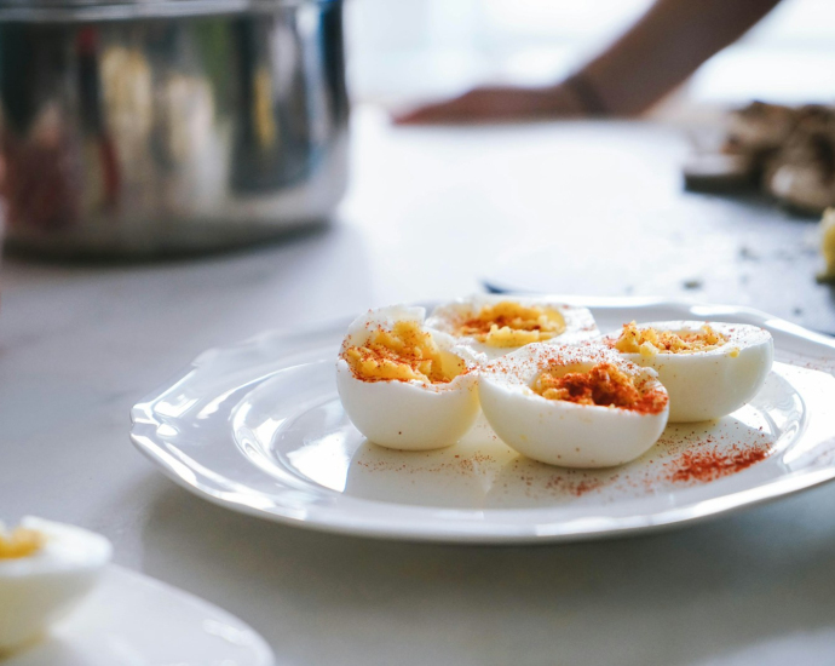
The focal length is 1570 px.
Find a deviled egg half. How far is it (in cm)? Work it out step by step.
Position in the image: (573, 406)
Edges: (478, 391), (664, 418)
Size in the image = √((664 − 478)² + (418 − 391)²) = 188 px
Physical size ≈ 5.1 cm
Distance = focal length × physical size / size in the image = 1570 × 5.1 / 188 = 42.6 cm
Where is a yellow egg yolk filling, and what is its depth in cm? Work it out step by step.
Position in the image: (599, 389)
Edges: (535, 379), (667, 398)
Size in the image = √((667 − 535)² + (398 − 379)²) = 133 px
Physical size ≈ 3.7 cm
Distance = focal length × physical size / size in the image = 1570 × 3.7 / 133 = 43.7 cm
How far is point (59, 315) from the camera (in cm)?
57.2
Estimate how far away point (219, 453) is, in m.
0.426
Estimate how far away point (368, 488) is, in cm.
42.2
